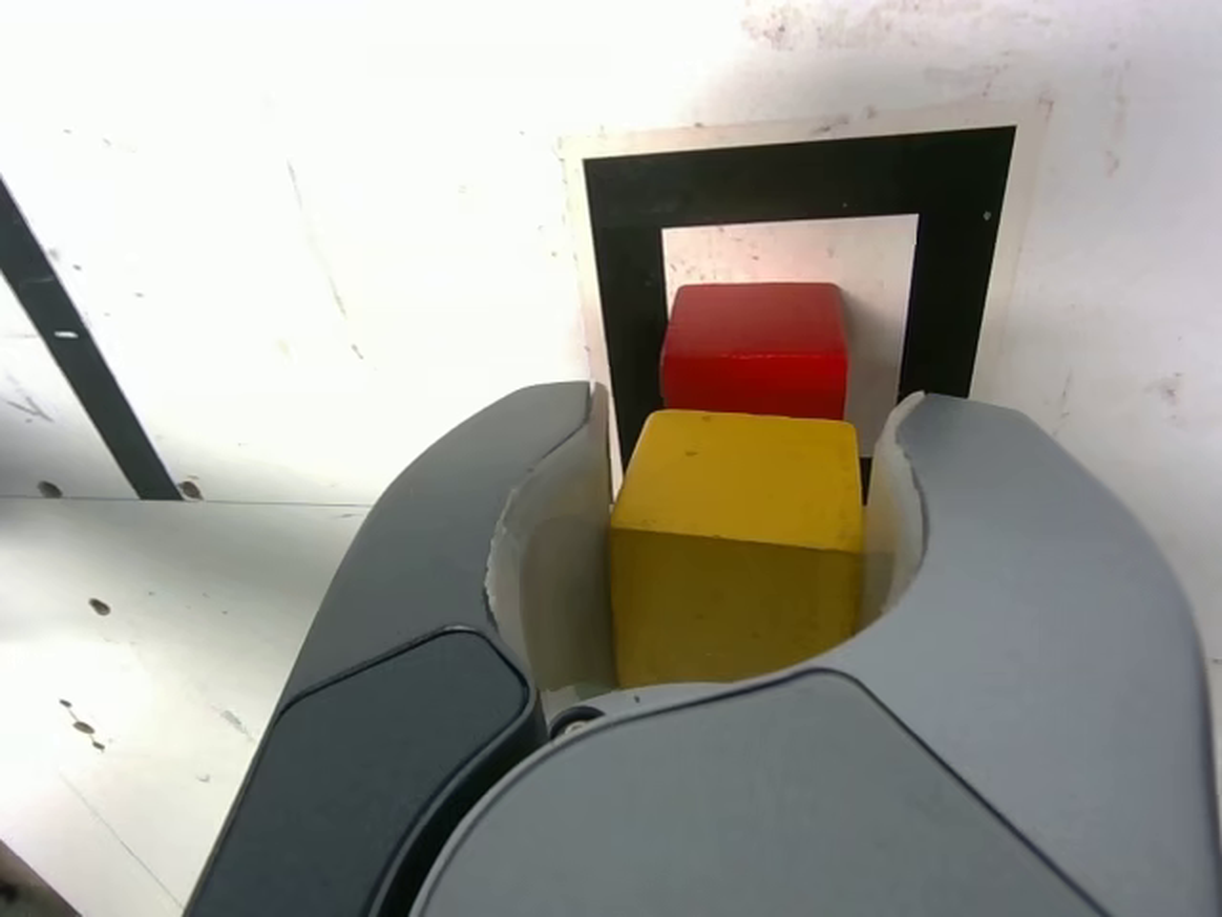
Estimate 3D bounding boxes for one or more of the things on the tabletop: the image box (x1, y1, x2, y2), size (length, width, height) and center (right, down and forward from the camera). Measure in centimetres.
red cube: [661, 283, 848, 420], [3.9, 1.5, 4.3], [3.4, -2.9, 17.8] cm

